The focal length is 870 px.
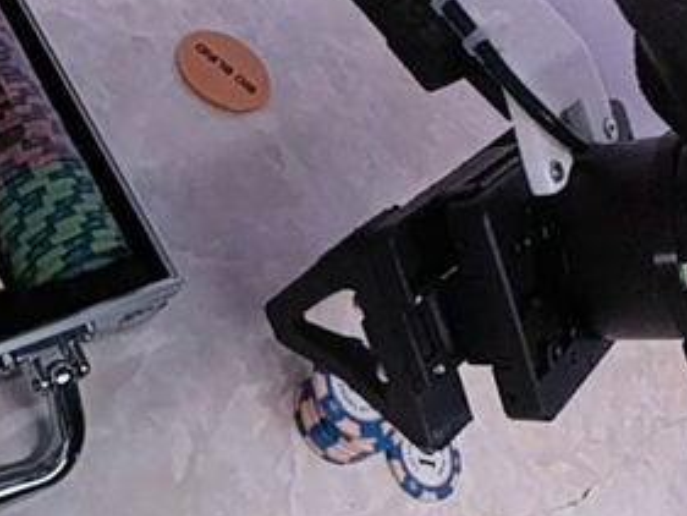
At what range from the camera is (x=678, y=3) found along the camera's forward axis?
140 millimetres

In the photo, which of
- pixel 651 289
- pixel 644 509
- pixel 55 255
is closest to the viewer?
pixel 651 289

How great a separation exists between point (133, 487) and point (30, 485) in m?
0.040

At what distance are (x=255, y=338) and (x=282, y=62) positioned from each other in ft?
0.538

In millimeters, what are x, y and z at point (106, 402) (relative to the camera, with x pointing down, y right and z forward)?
(49, -81, 285)

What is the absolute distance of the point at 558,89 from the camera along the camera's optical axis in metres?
0.232

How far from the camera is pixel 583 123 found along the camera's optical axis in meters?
0.233

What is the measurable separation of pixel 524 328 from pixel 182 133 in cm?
20.0

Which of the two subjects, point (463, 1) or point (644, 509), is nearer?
point (463, 1)

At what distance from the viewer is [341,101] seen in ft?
1.462

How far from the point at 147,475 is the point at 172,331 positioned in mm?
58

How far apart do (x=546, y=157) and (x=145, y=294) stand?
136 mm

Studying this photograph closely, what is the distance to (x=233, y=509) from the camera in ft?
0.964

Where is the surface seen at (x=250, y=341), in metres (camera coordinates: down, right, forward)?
(0.032, -0.036, 0.334)

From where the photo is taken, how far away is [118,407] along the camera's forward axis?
28.6cm

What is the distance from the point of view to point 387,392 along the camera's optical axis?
245 mm

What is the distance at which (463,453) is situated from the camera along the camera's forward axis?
0.375m

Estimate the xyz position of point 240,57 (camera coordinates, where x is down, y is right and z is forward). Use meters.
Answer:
(-0.098, -0.048, 0.414)

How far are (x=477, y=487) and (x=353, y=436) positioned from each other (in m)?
0.081

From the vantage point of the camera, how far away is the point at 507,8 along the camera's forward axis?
0.232 meters

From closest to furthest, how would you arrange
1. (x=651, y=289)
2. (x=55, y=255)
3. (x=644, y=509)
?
(x=651, y=289) < (x=55, y=255) < (x=644, y=509)
